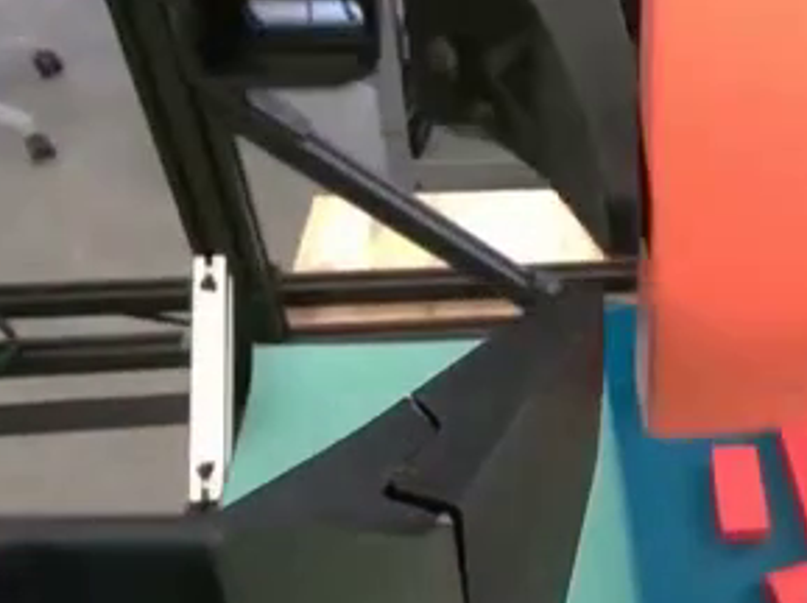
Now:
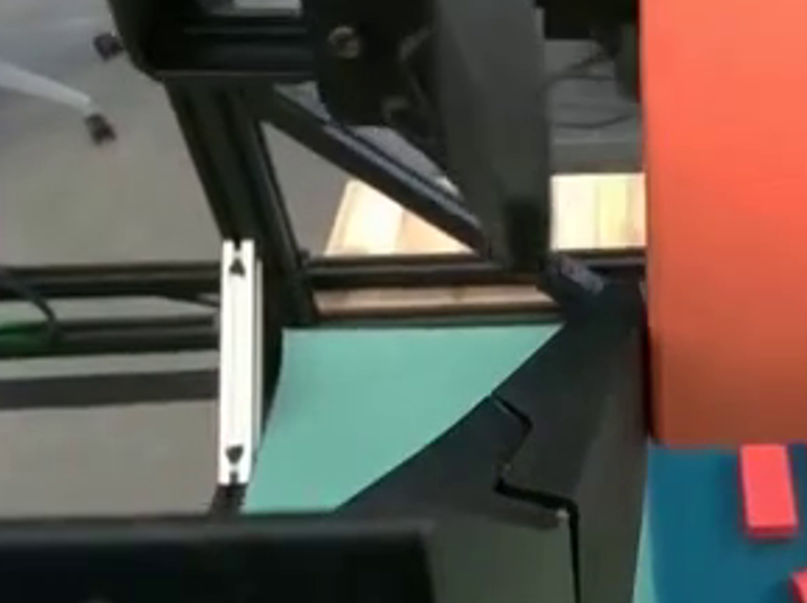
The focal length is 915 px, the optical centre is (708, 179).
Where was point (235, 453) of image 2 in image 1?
[206, 470]
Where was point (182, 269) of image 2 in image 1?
[141, 287]
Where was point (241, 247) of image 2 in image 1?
[213, 262]
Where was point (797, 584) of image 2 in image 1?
[770, 583]
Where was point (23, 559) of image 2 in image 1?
on the gripper
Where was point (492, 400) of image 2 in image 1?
on the gripper
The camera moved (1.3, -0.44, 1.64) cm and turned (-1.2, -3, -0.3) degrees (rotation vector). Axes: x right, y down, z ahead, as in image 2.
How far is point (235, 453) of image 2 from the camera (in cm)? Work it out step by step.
Same point in image 1: (206, 470)
Lens distortion: small
With the camera's turn undone = (206, 470) rotated by (1.2, 3, 0.3) degrees = (268, 439)
Disparity in x = 268 − 235 = 33 px
Pixels from centre = 268 − 708 = -440 px
Depth = (focal length × move right − pixels from centre × move ahead) / disparity = (915 × 1.3 − (-440) × 1.64) / 33 = (1189.5 − (-721.6)) / 33 = 1911.1 / 33 = 57.9 cm
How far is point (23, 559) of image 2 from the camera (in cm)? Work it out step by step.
Same point in image 1: it moves with the camera, so can't triangulate
Depth by eye ≈ 3.5 cm
